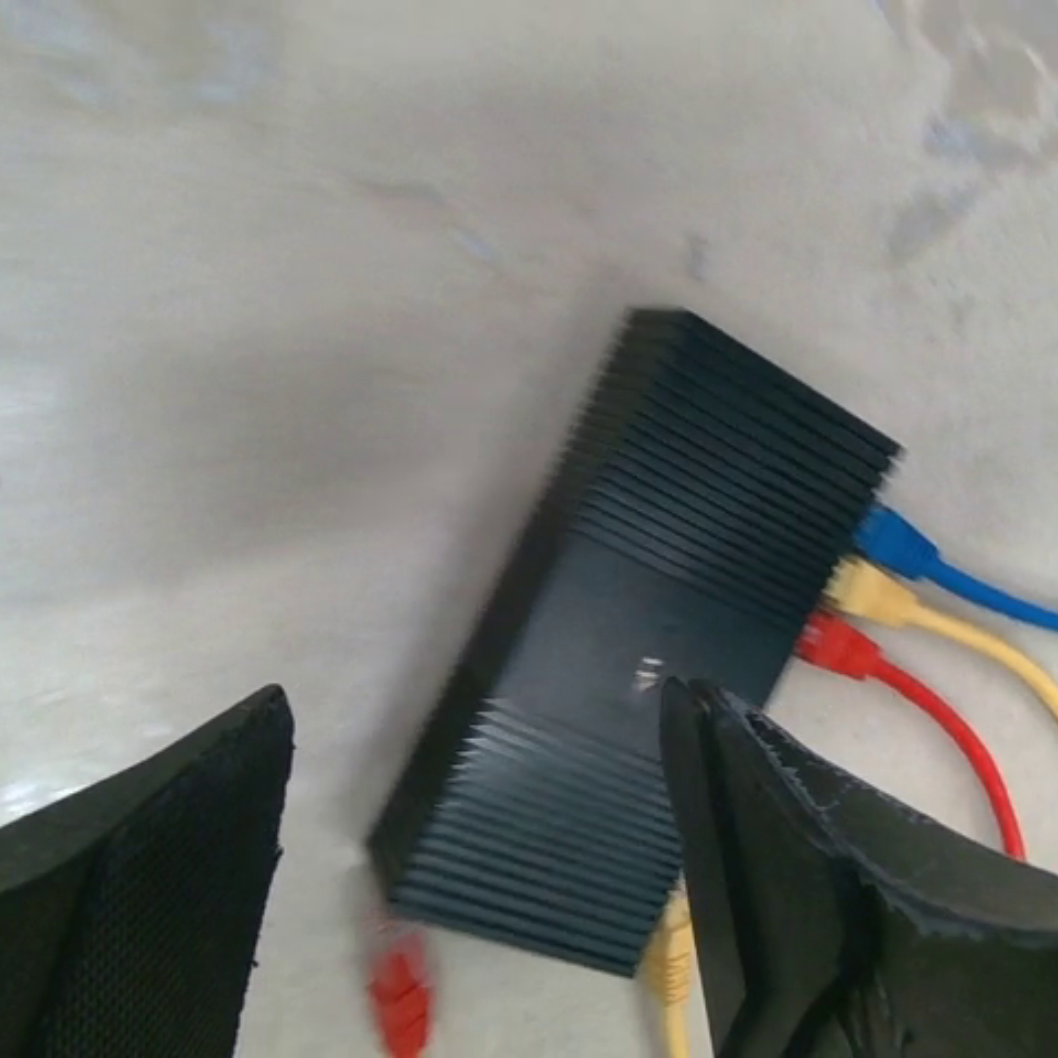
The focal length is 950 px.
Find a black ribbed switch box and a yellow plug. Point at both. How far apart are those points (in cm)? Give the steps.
Black ribbed switch box: at (708, 494), depth ≈ 20.2 cm
Yellow plug: at (671, 948), depth ≈ 24.3 cm
Gap across the image ≈ 11.5 cm
Depth gap = 24.3 - 20.2 = 4.1 cm
Total distance = √(gap across the image² + depth gap²) = √(11.5² + 4.1²) = 12.2 cm
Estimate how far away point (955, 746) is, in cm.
27.7
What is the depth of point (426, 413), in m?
0.206
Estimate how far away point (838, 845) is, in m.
0.084
